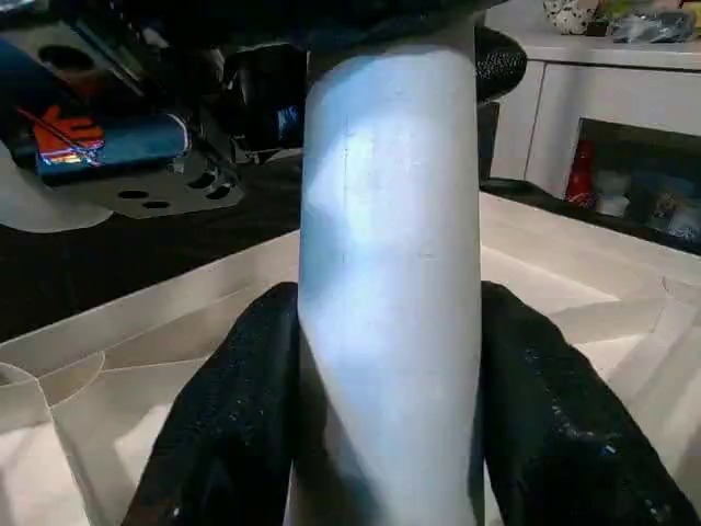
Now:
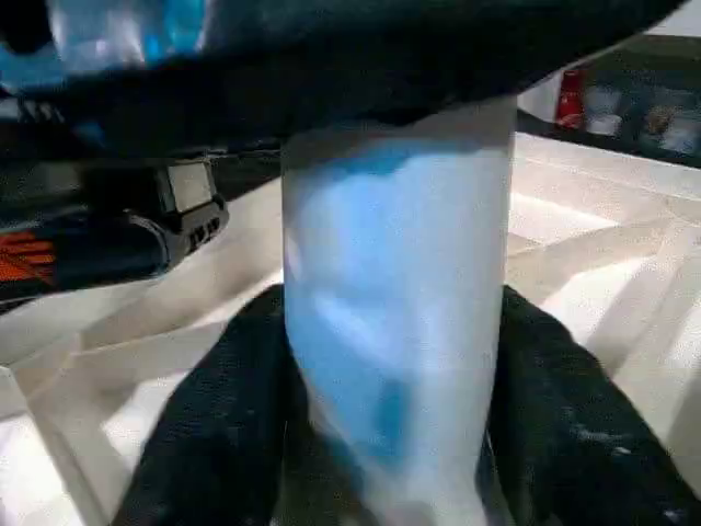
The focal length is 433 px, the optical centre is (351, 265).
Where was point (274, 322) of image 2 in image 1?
on the gripper
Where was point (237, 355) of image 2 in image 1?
on the gripper
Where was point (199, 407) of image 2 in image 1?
on the gripper
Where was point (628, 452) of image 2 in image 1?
on the gripper
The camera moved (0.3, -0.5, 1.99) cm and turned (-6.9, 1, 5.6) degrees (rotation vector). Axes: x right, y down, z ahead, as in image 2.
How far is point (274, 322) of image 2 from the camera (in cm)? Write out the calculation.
Match in image 1: it moves with the camera, so can't triangulate
Depth ≈ 8.5 cm
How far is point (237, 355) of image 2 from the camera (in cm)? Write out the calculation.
Match in image 1: it moves with the camera, so can't triangulate
Depth ≈ 7.5 cm
